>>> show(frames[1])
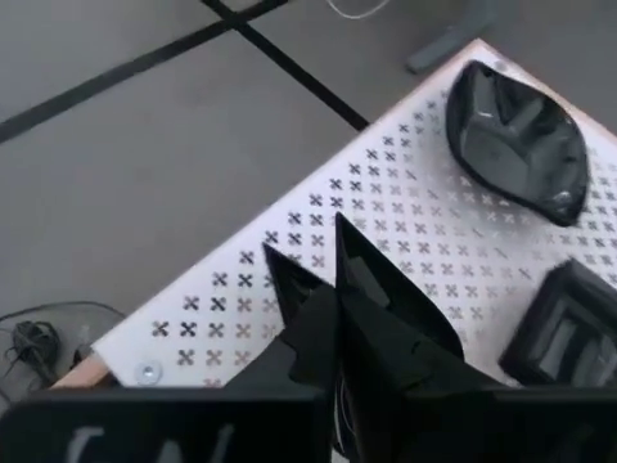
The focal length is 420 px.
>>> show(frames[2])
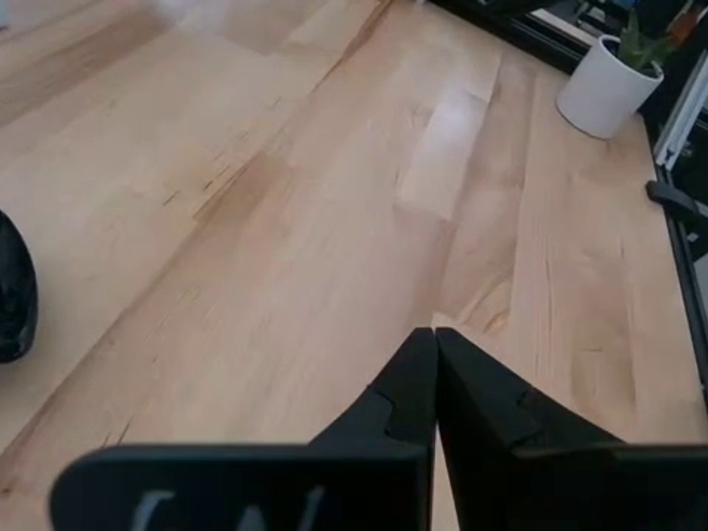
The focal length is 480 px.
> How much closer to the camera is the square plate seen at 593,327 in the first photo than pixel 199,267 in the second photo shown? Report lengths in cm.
6.9 cm
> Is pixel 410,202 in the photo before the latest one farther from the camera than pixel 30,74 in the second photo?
No
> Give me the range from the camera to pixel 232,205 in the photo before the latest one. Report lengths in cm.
129.9 cm
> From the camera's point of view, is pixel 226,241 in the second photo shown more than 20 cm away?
Yes
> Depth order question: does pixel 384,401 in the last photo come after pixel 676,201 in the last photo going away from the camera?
No
